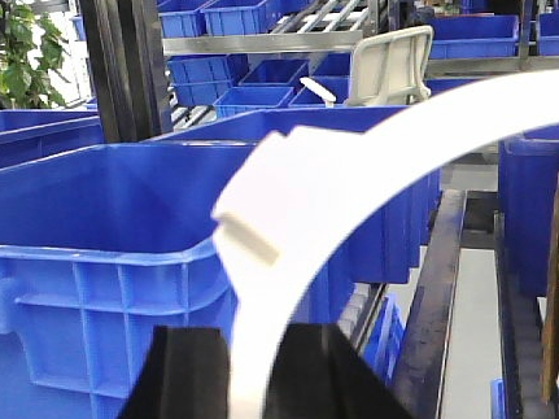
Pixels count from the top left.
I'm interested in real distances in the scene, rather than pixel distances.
Say how far the point at 202,315 is from the point at 349,203.
roughly 25.2 cm
Say how far the point at 135,392 is from the point at 527,313.
roughly 59.7 cm
Say how far the point at 371,279 is from the point at 143,215.
roughly 28.9 cm
What distance is the point at 135,392 from the camera at?
roughly 9.4 cm
